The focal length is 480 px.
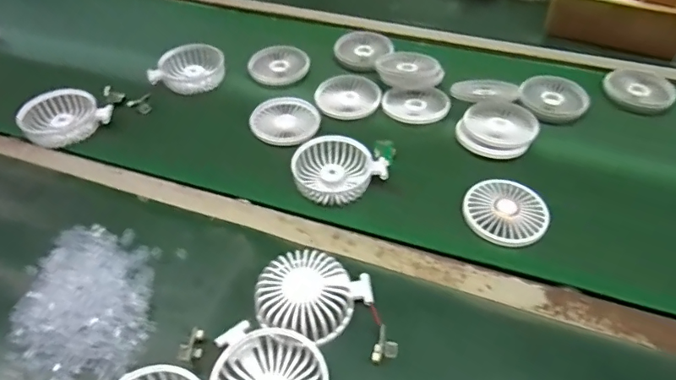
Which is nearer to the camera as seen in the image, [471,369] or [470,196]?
[471,369]

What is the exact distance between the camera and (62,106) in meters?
0.65

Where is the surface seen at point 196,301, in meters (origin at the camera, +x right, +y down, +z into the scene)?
(-0.133, 0.104, 0.455)

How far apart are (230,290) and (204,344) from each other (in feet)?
0.18

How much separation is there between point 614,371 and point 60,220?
1.876 ft

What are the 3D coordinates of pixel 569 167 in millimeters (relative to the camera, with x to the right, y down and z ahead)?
(281, -27, 588)

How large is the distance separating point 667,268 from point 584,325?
14.0cm

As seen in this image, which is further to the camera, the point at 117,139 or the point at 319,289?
the point at 117,139

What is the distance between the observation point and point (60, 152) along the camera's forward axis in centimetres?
61.4

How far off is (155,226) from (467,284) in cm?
32.6

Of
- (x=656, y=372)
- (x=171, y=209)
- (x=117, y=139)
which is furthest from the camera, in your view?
(x=117, y=139)

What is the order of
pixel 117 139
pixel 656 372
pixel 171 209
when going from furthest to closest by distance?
1. pixel 117 139
2. pixel 171 209
3. pixel 656 372

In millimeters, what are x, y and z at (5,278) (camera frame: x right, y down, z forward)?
(-340, 90, 495)

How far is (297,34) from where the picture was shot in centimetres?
81.5

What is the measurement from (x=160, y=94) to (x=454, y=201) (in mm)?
425

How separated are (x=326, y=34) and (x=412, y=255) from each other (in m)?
0.47

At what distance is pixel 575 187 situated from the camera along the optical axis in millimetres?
572

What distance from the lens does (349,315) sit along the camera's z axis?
0.44 m

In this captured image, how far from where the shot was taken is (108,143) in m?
0.63

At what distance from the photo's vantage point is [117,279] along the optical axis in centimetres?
46.0

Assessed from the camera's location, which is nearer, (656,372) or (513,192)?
(656,372)

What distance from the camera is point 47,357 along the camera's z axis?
41.9cm

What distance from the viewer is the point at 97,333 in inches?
16.79
